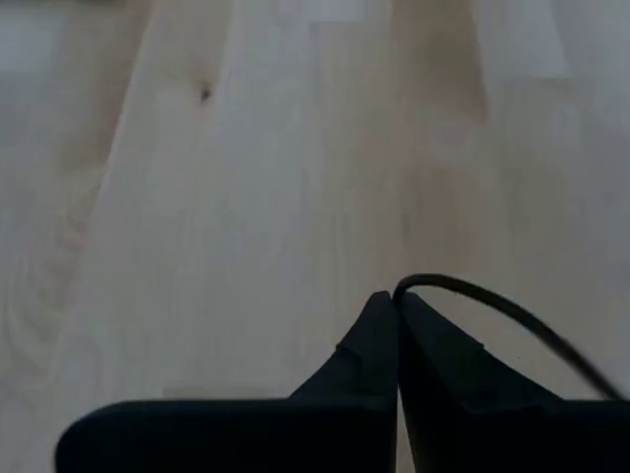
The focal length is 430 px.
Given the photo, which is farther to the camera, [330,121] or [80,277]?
[330,121]

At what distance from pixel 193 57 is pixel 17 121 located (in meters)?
0.085

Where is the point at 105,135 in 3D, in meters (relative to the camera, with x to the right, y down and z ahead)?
(-0.094, -0.045, 0.202)

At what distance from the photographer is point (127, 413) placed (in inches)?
1.43

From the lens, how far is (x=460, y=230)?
0.168m

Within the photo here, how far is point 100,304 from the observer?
0.553 feet

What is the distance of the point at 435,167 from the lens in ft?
0.595

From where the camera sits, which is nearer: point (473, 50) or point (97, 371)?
point (97, 371)

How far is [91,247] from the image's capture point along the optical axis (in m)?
0.179

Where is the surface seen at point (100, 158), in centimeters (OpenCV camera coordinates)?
(-9.4, -3.4, 19.7)

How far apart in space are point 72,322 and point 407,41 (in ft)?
0.639

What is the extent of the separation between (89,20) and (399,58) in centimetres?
16.4

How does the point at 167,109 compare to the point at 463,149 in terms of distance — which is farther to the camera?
the point at 167,109

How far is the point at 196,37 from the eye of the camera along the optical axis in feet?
0.737

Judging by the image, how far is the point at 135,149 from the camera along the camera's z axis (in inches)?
7.78

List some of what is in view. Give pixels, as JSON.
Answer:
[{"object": "cord", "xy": [509, 310]}]

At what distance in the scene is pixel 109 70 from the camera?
0.720 feet

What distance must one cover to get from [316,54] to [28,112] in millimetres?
139
